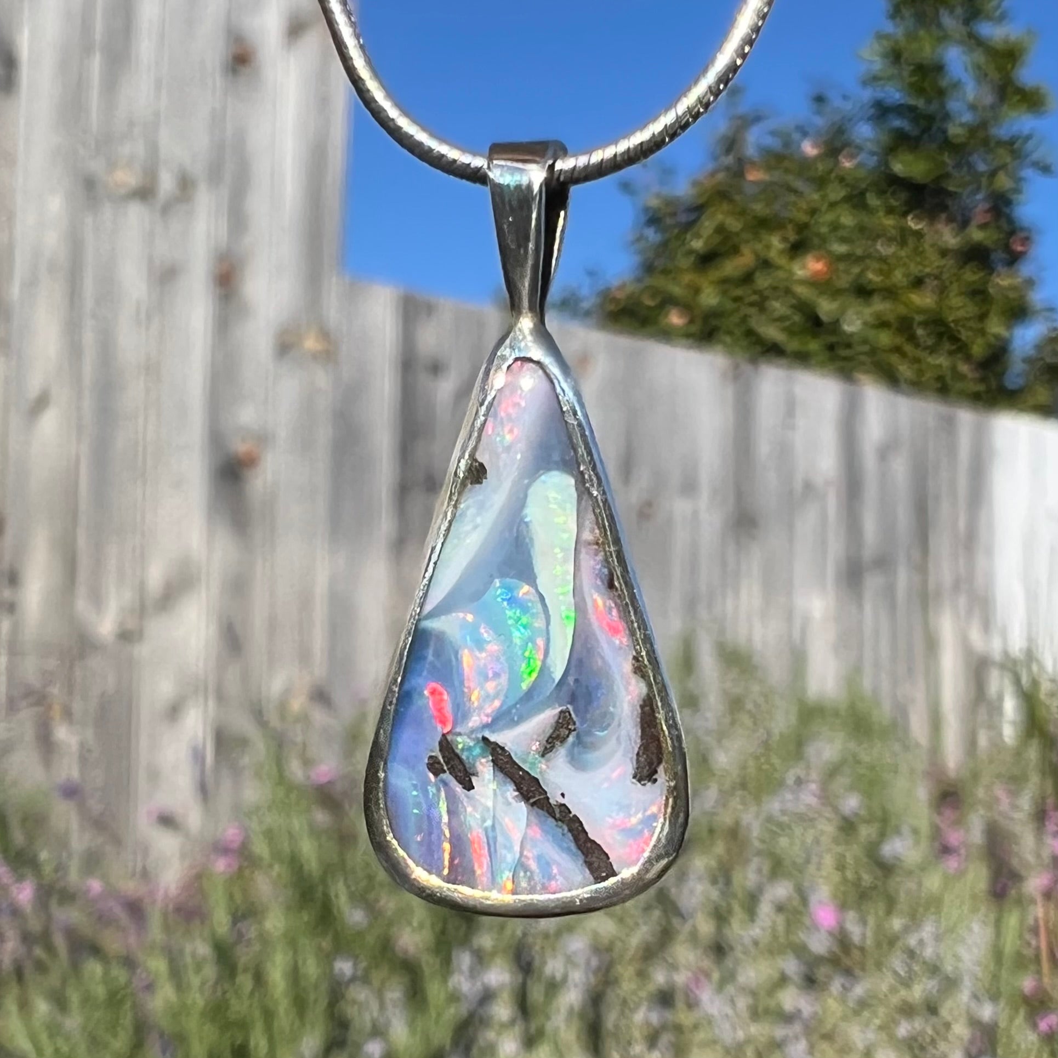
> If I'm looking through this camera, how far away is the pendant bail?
Roughly 8 centimeters from the viewpoint.
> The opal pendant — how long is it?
My estimate is 3 centimeters.
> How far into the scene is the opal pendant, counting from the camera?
Depth: 9 centimeters.
